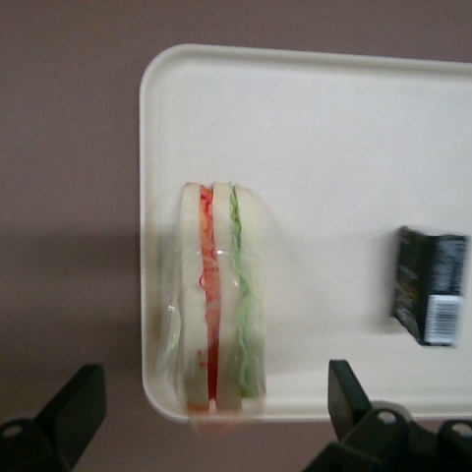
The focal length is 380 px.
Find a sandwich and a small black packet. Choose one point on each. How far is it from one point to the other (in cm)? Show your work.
Sandwich: at (216, 295), depth ≈ 21.9 cm
Small black packet: at (431, 285), depth ≈ 23.5 cm
Offset across the image ≈ 13.0 cm
Depth offset = 23.5 − 21.9 = 1.6 cm
Distance = √(offset across the image² + depth offset²) = √(13.0² + 1.6²) = 13.1 cm
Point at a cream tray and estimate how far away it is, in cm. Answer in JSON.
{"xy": [345, 118], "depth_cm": 27.5}
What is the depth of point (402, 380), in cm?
30.1
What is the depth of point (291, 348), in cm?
29.2
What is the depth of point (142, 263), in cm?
27.5
